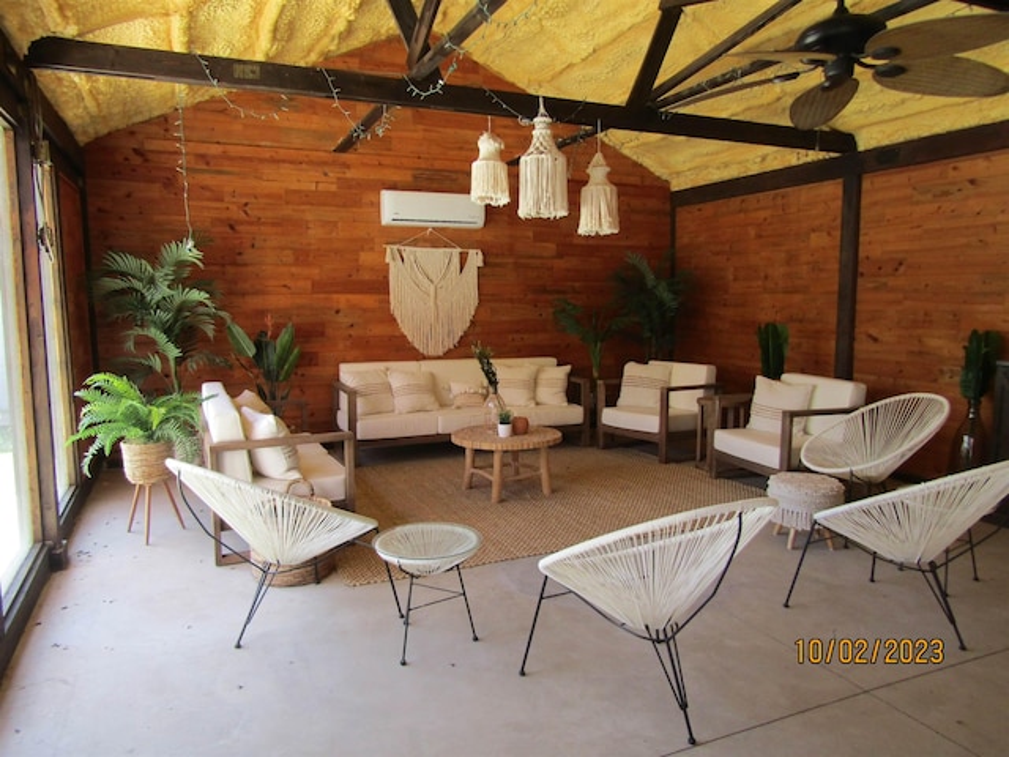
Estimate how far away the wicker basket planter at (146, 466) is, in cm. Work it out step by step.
Edge pixels: (121, 454), (172, 454)
Physical span ≈ 28.0 cm
Apparent span = 172 − 121 = 51 px
Focal length ≈ 690 px
Distance = focal length × physical span ÷ apparent span = 690 × 28.0 ÷ 51 = 378.8 cm
